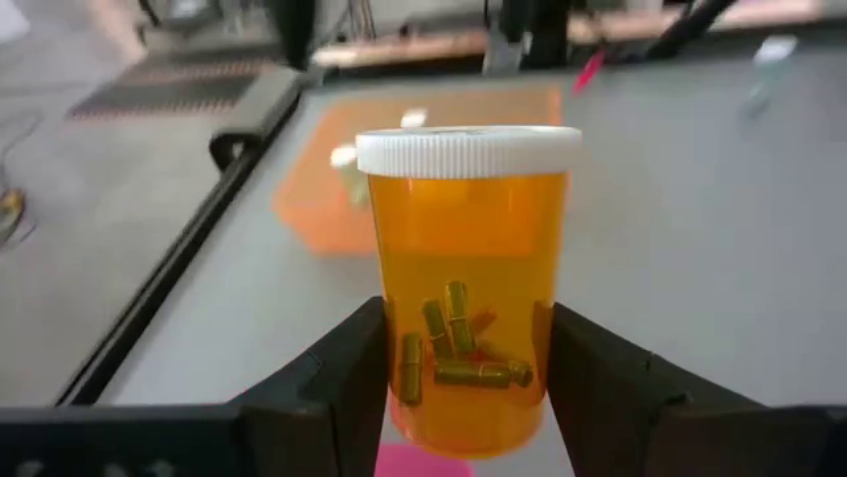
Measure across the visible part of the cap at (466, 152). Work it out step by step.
True span ≈ 4.0 cm
Endpoints: (357, 152), (580, 152)
Span in pixels = 580 − 357 = 223 px
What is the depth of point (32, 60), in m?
3.89
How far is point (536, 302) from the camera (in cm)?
8.6
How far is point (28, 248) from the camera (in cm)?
201.6
